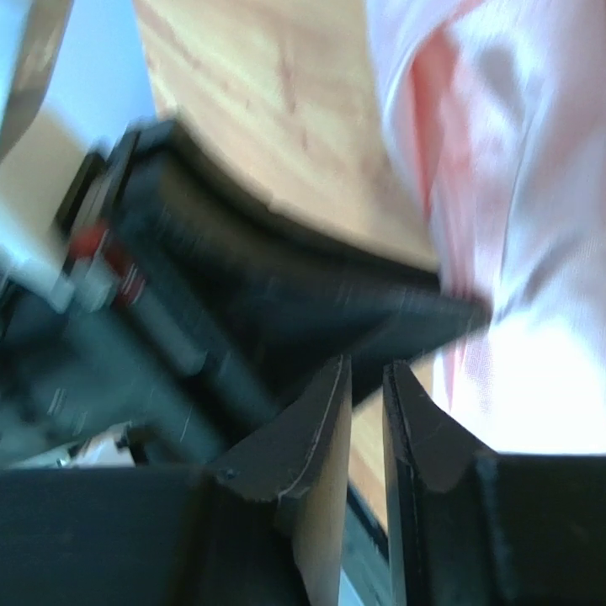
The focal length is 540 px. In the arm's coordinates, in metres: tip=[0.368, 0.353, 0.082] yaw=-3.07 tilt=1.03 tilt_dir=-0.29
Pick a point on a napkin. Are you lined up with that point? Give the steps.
Napkin: at (544, 228)
Going straight down, the gripper lands at: (524, 296)
Gap right in the image ~ 0.002 m
Gap up in the image ~ 0.025 m
Image right, in the arm's axes = (cos(yaw), sin(yaw)) = (cos(-3.07), sin(-3.07)) = (-0.997, -0.072)
Image up, in the arm's axes = (-sin(yaw), cos(yaw)) = (0.072, -0.997)
Move = gap right * image right + gap up * image up = 0.002 * (-0.997, -0.072) + 0.025 * (0.072, -0.997) = (0.000, -0.025) m
Target = tip + move = (0.368, 0.353) + (0.000, -0.025) = (0.368, 0.328) m
Distance to move = sqrt(0.000**2 + (-0.025)**2) = 0.025 m
Lined up (within 0.02 m)? 0.025 >= 0.02, so no
